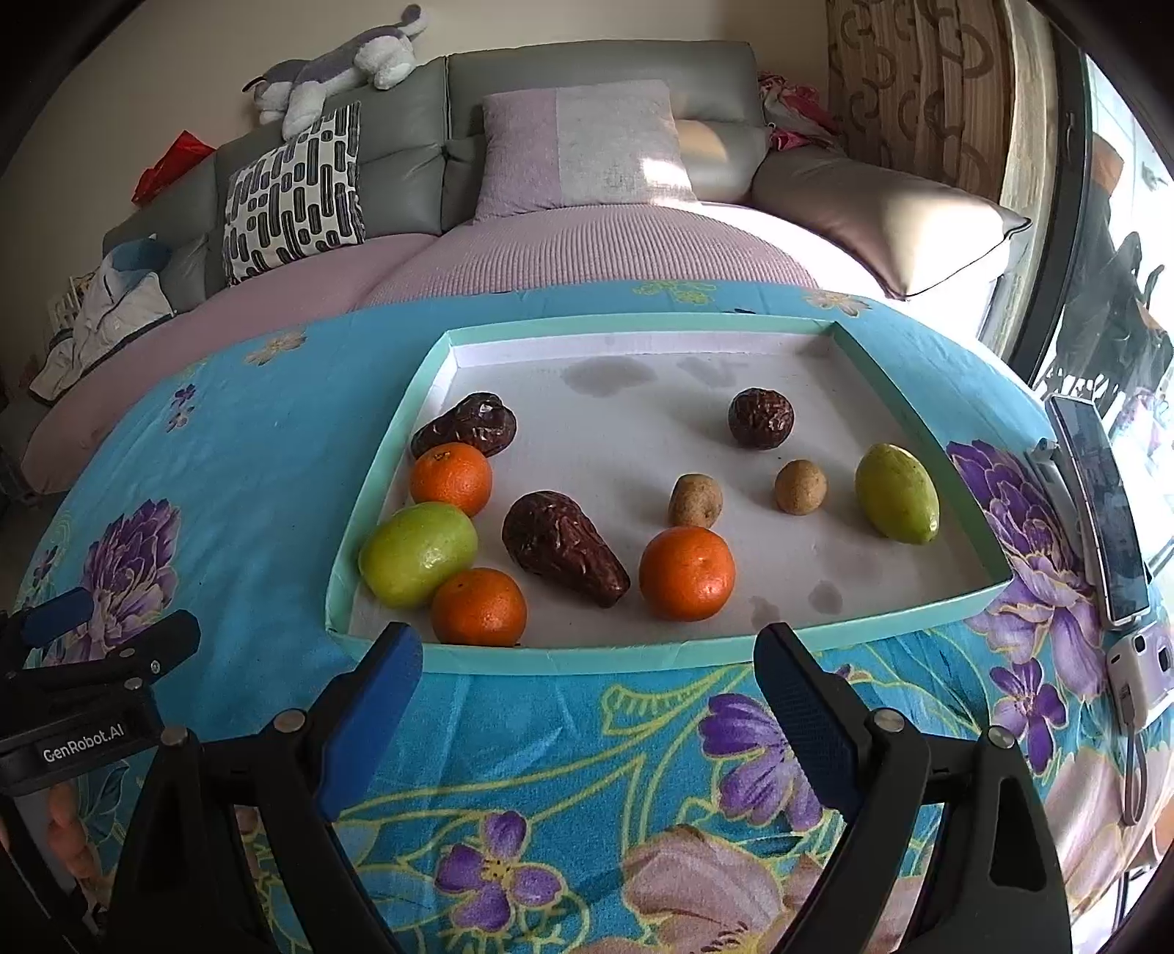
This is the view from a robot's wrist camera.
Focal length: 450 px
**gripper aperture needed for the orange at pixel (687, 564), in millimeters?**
Just about 36 mm.

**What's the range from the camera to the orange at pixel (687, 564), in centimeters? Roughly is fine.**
Somewhere near 15 cm.

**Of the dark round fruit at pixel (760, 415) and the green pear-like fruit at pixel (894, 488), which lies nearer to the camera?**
The green pear-like fruit, by the look of it.

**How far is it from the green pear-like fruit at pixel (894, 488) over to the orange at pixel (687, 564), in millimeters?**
108 mm

